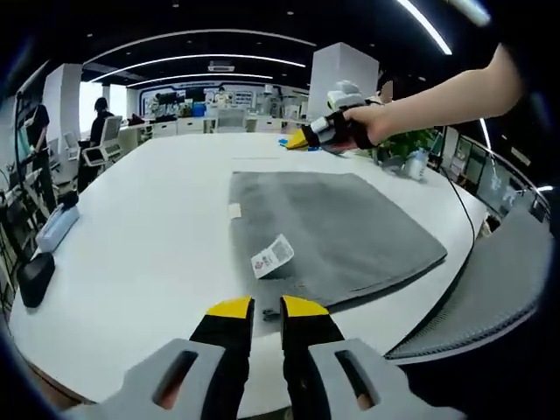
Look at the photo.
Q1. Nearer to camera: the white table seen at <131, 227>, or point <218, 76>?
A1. The white table seen at <131, 227>

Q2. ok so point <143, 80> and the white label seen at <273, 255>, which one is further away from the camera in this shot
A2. Point <143, 80>

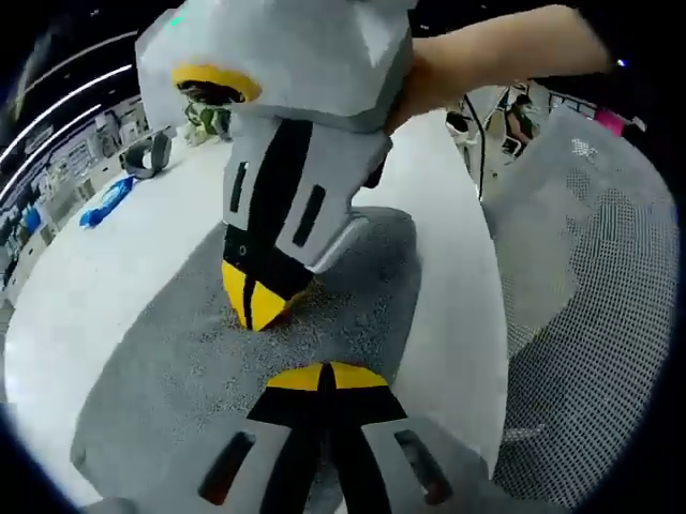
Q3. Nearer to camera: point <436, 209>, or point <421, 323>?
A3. Point <421, 323>

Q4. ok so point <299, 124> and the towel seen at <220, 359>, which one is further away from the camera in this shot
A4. The towel seen at <220, 359>

